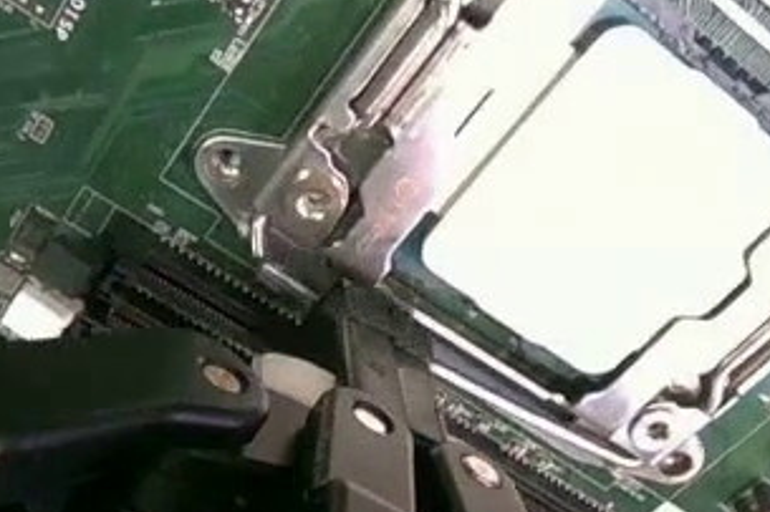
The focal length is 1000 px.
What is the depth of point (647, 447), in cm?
17.1
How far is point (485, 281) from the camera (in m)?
0.15
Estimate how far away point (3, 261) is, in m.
0.16
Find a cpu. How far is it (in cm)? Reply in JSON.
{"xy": [622, 182], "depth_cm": 14.0}
